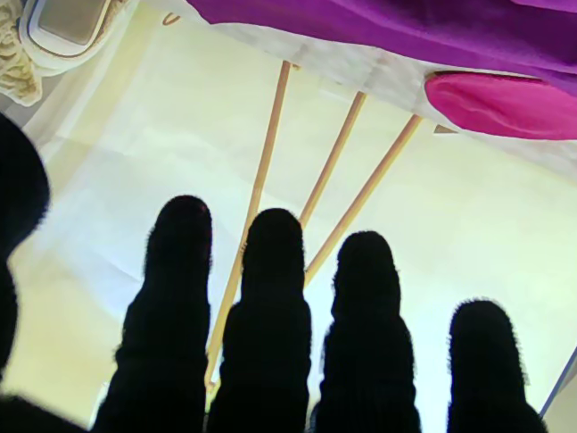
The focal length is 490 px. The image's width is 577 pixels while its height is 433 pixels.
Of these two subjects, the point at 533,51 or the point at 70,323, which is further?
the point at 70,323

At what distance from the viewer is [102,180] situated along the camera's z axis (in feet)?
1.973

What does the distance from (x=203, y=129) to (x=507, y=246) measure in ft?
1.188

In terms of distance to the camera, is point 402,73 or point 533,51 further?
point 402,73

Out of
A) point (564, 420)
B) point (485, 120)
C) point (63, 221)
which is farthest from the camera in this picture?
point (63, 221)

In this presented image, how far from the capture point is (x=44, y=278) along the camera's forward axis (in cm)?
55.3

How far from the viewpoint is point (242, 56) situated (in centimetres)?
59.7

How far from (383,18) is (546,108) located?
13.7 cm

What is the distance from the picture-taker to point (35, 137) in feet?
1.991

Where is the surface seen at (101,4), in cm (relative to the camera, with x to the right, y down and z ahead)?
(-24.8, -27.8, 63.3)

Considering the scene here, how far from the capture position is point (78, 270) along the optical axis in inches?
22.08

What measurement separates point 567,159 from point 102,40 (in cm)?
54.8

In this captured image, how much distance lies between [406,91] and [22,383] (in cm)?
52.0

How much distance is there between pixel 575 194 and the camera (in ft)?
1.614

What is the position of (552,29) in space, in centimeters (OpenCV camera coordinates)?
(11.1, -7.9, 22.4)

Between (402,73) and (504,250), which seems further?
(504,250)

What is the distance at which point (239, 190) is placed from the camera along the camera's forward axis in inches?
23.08

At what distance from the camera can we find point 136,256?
57.2cm

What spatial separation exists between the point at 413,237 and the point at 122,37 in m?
0.444

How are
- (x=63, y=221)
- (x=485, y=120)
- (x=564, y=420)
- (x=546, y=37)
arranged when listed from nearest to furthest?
(x=546, y=37)
(x=485, y=120)
(x=564, y=420)
(x=63, y=221)

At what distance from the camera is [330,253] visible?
55.4cm

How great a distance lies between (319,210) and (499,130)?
22.6 cm

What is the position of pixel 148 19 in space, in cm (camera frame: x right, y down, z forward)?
(-18.3, -25.5, 63.0)
